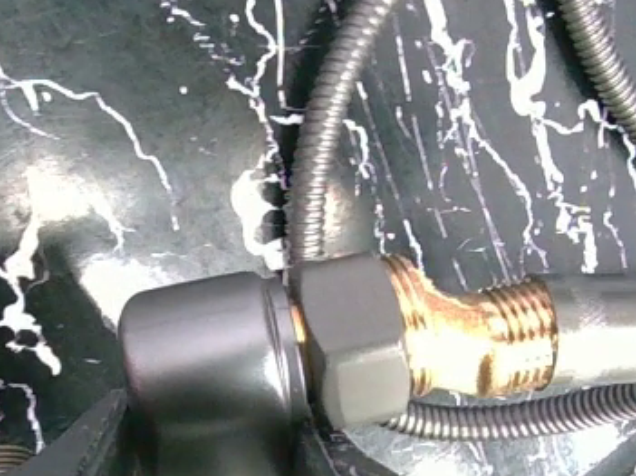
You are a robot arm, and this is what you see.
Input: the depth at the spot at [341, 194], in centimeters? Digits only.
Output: 26.5
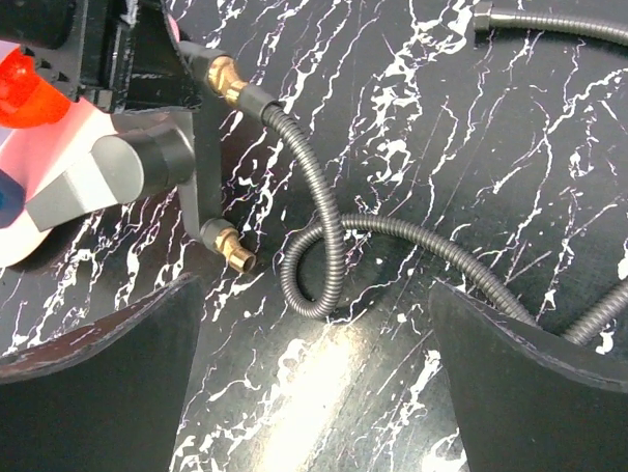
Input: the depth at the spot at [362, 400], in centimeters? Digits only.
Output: 30.0
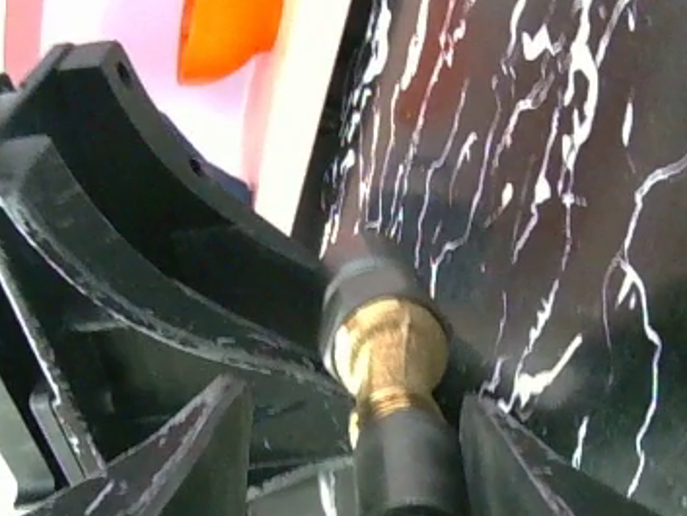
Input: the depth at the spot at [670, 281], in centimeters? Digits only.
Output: 17.2
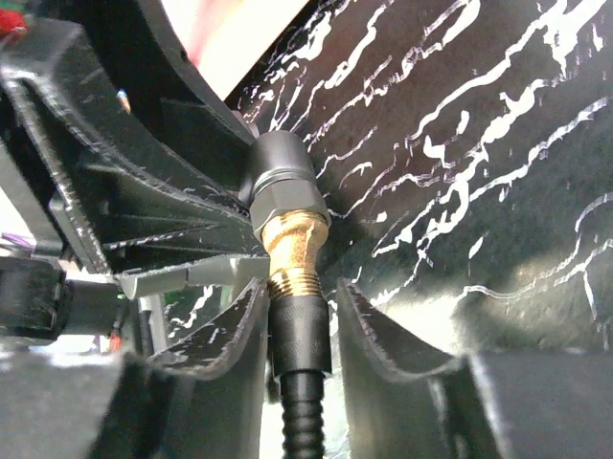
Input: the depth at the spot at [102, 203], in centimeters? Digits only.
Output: 13.7
